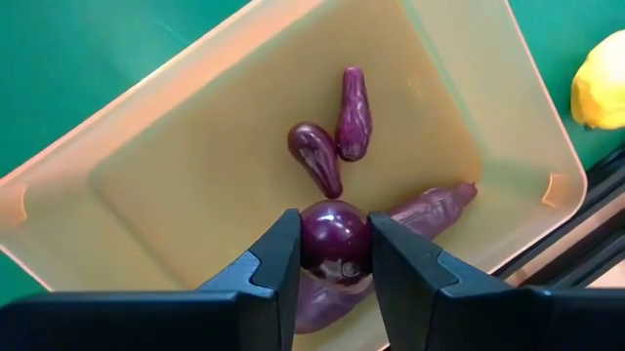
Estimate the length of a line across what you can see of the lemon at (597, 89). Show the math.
Real span ≈ 5.6 cm
Edges: (597, 45), (597, 128)
Apparent span = 128 - 45 = 83 px
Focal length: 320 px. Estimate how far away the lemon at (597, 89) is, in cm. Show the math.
Distance = focal length × real span / apparent span = 320 × 5.6 / 83 = 21.6 cm
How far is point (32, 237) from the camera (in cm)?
15.1
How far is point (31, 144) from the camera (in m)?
0.194
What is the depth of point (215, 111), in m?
0.203
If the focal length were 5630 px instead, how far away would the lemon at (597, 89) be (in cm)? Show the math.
Distance = focal length × real span / apparent span = 5630 × 5.6 / 83 = 379.9 cm
